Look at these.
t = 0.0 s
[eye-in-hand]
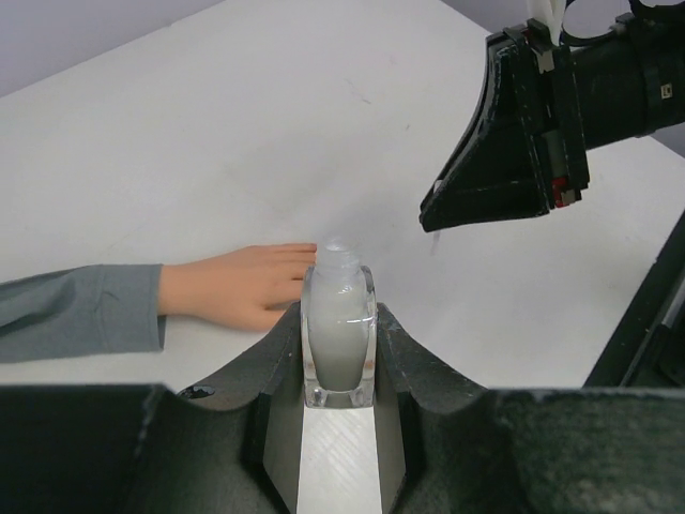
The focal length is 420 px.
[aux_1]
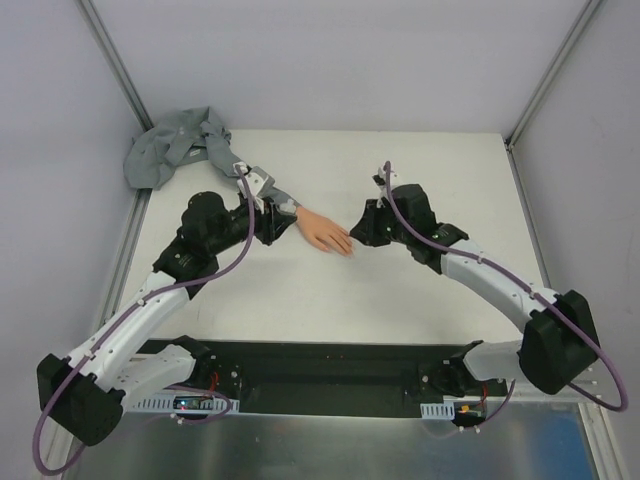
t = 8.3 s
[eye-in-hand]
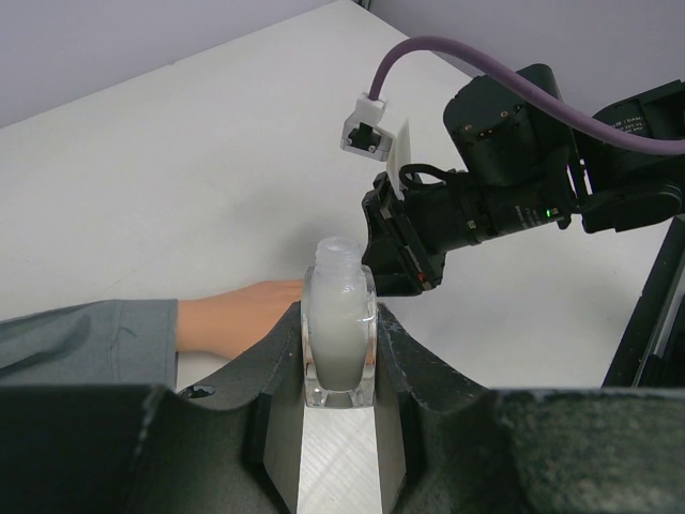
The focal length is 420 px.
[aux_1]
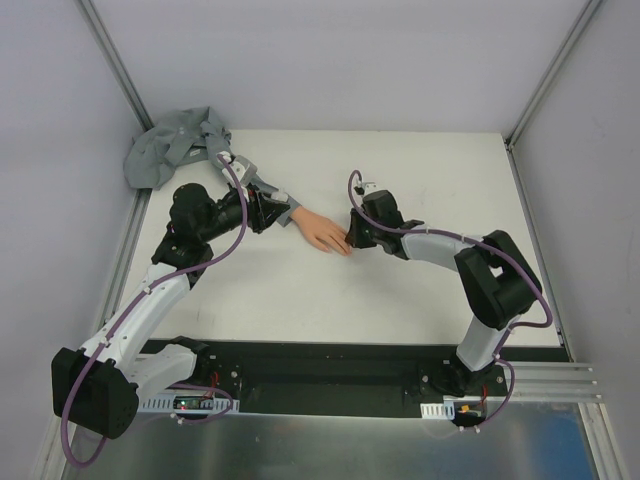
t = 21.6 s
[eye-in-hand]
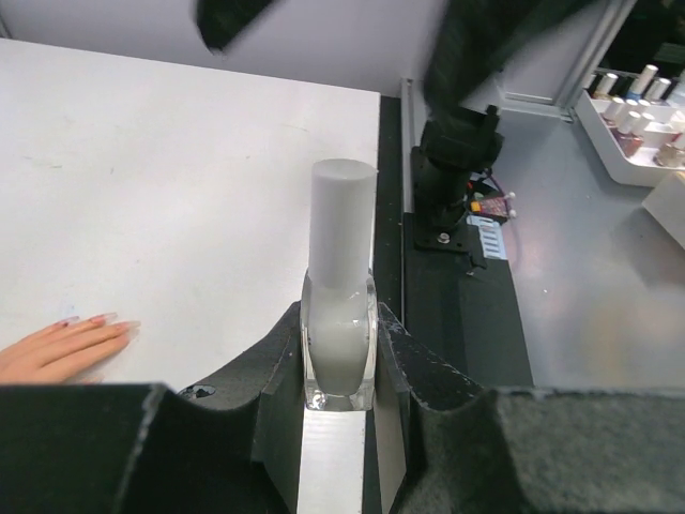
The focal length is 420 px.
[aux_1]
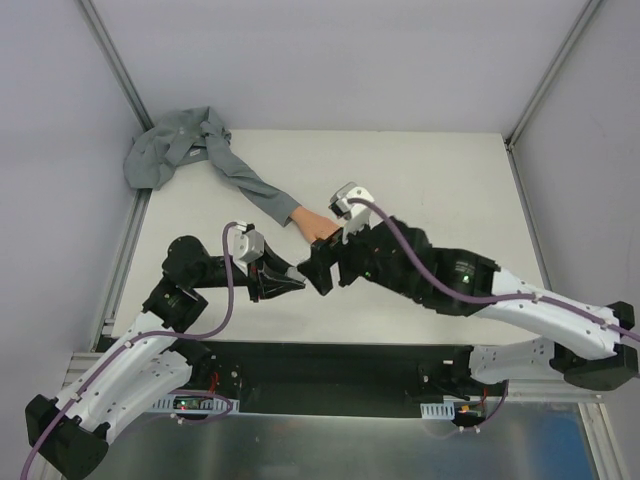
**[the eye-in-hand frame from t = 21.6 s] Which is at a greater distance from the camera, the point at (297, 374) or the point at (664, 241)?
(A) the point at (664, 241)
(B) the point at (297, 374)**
A

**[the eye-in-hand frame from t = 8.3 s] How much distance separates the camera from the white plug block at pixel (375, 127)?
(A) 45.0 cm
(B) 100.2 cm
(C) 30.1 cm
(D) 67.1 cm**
C

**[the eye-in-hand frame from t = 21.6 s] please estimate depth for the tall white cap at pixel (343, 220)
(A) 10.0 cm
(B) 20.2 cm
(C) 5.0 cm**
A

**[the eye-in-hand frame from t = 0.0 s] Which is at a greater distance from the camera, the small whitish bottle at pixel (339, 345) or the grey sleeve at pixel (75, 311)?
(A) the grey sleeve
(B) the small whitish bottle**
A

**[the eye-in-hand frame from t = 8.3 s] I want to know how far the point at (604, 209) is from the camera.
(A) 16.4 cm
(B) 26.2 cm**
B

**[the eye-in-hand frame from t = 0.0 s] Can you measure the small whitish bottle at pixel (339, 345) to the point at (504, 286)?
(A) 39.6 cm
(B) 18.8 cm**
A

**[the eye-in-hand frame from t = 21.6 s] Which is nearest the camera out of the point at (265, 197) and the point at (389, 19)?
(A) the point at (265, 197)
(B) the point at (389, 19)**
A

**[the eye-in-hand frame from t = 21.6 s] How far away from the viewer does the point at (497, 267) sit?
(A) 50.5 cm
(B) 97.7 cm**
A

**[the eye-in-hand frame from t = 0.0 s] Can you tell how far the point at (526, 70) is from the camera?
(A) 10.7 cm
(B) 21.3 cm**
B

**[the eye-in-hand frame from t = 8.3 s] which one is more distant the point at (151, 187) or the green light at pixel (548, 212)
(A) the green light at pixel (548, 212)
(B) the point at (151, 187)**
B

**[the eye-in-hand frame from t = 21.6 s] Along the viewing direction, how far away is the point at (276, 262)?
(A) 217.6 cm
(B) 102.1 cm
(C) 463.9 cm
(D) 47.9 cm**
D

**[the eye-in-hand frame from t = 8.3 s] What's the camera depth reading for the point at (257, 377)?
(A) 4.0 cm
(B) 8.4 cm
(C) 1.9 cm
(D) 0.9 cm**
B

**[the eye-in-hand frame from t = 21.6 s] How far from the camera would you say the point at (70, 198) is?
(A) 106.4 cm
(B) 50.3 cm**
B

